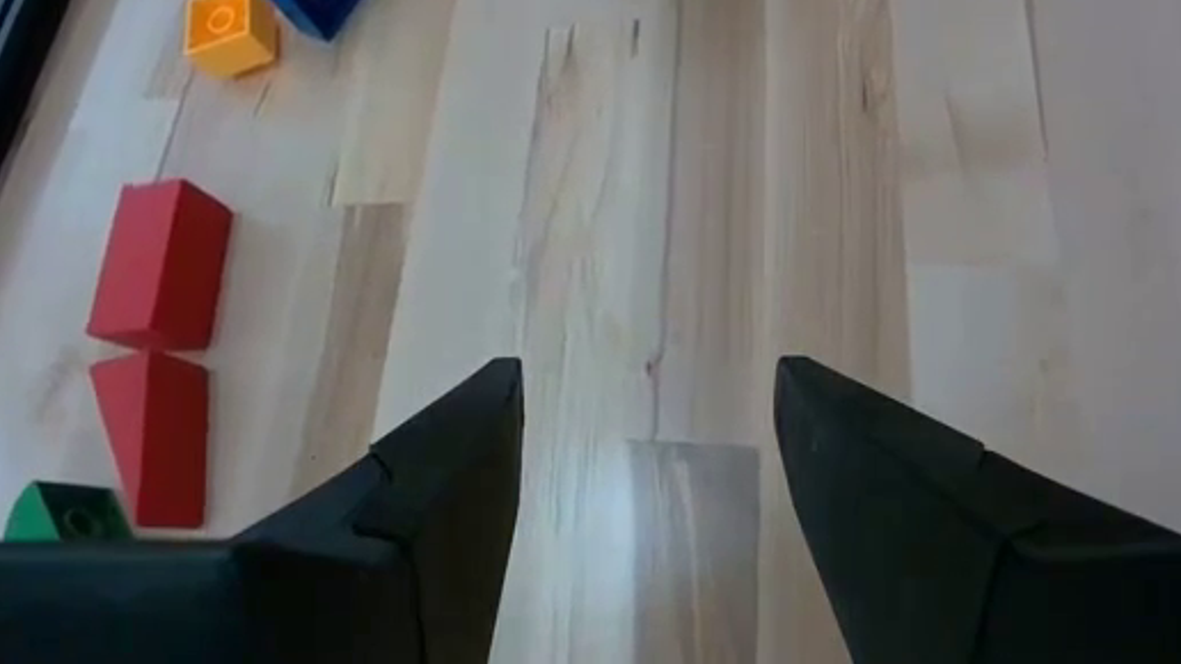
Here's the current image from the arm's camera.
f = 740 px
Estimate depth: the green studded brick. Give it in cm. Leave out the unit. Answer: 24.5
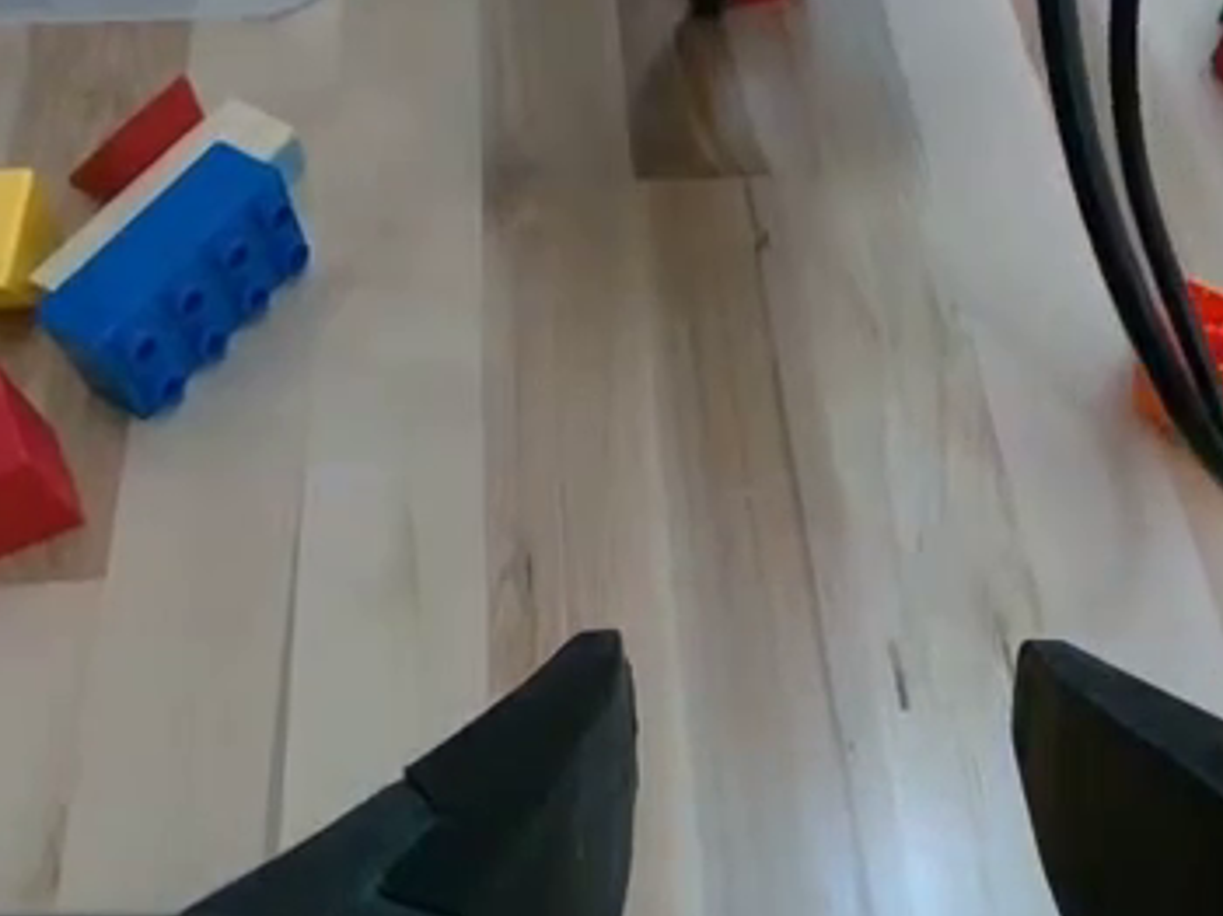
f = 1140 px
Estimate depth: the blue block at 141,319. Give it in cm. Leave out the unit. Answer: 26.4
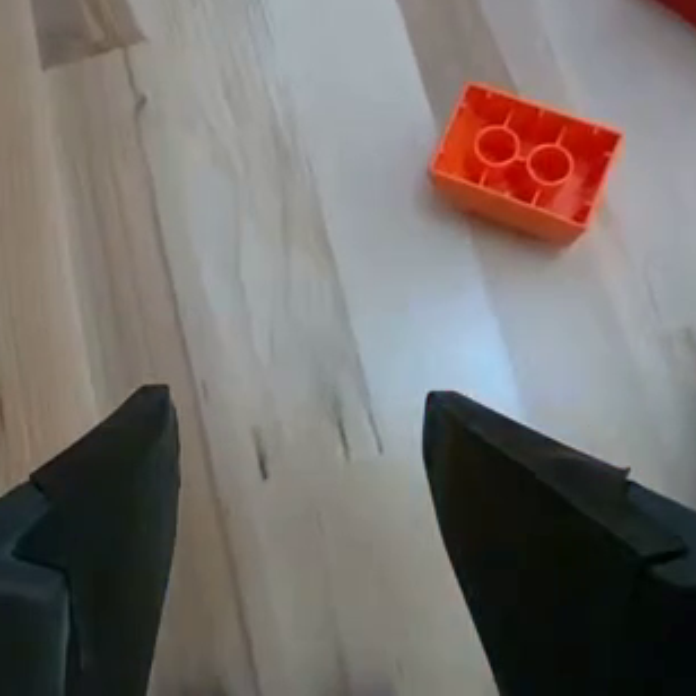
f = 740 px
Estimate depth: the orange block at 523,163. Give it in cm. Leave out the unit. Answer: 21.8
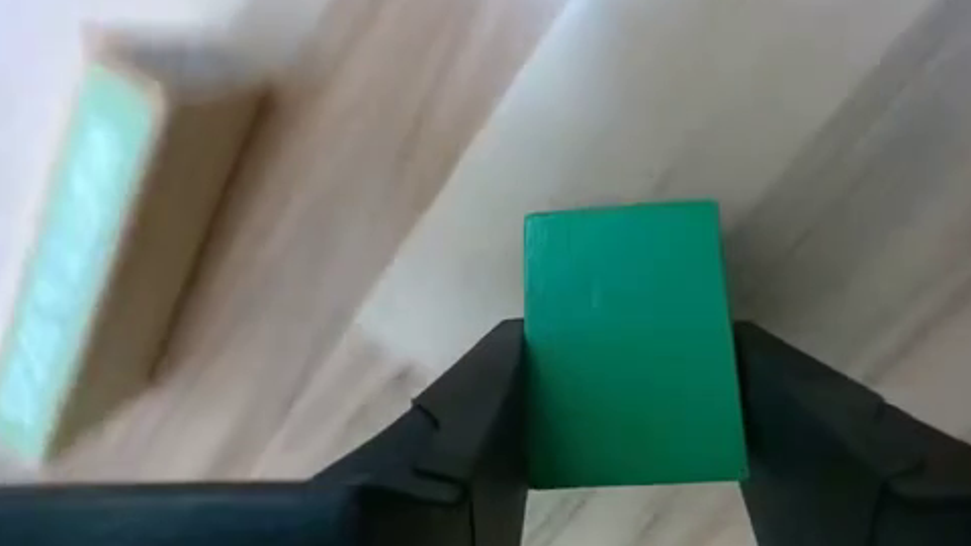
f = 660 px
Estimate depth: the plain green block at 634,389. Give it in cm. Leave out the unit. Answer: 9.0
